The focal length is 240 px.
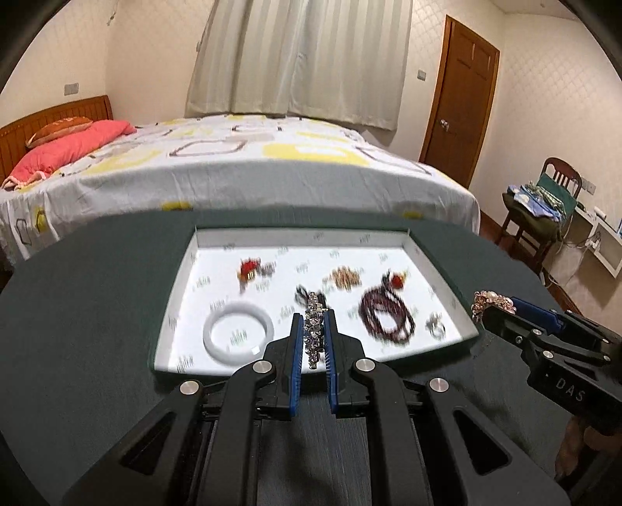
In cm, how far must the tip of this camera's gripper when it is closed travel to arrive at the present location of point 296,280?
15.7

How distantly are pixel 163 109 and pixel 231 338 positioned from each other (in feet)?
6.632

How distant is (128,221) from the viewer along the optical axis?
376 millimetres

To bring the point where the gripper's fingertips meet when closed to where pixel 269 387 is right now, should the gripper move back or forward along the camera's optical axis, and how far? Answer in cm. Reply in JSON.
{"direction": "back", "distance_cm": 5.8}

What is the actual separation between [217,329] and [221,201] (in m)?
0.335

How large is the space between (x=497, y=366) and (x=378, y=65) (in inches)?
78.96

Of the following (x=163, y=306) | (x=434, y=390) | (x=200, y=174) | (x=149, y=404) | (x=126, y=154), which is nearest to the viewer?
(x=434, y=390)

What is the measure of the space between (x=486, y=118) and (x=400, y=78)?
1.168 metres

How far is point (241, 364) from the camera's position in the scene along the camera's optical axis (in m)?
0.188

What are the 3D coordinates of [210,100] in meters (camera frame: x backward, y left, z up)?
(-1.342, 0.768, 1.179)

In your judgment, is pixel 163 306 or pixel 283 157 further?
pixel 283 157

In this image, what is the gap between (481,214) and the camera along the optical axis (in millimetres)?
2121

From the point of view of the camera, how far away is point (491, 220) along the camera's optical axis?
1.993 meters

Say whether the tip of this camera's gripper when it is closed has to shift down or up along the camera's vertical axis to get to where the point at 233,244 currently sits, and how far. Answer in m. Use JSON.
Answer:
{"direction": "up", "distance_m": 0.057}

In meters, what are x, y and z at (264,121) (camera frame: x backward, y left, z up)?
(-1.257, 0.306, 0.849)

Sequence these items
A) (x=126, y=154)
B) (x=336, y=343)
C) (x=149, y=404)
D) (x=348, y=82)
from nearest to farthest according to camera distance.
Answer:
(x=336, y=343) < (x=149, y=404) < (x=126, y=154) < (x=348, y=82)

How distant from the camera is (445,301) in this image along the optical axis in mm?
276

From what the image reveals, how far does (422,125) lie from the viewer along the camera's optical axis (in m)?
1.757

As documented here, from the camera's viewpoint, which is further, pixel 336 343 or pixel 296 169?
pixel 296 169

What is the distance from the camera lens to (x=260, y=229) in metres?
0.316

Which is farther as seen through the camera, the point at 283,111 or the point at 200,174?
the point at 283,111

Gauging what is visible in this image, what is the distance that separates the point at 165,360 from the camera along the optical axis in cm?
16.8

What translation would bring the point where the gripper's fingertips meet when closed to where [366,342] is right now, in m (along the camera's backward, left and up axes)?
(-0.095, -0.053, -0.048)

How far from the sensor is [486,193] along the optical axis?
2023 mm

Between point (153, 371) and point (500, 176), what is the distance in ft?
9.148

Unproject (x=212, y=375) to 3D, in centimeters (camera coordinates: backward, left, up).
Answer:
(-14.5, 7.3, -8.2)

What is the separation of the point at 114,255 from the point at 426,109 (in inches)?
92.18
